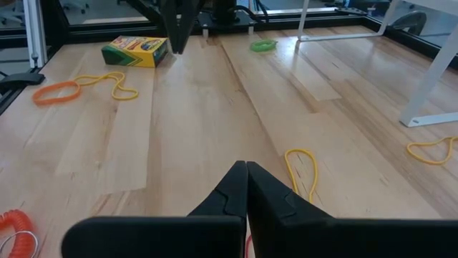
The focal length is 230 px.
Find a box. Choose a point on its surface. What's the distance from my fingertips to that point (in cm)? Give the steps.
Where the fingertips would meet: pixel (249, 169), depth ~ 10.9 cm
Box: pixel (131, 51), depth ~ 40.0 cm
Ahead = object depth - fingertip depth = 40.0 - 10.9 = 29.1 cm
Right of the fingertips ~ -17.7 cm
Down from the fingertips ~ -15.5 cm
Distance = sqrt(ahead**2 + right**2 + down**2) = sqrt(29.1**2 + (-17.7)**2 + (-15.5)**2) = 37.4 cm
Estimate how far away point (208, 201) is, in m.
0.068
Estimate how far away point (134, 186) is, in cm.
22.0
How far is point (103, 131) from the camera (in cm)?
28.0
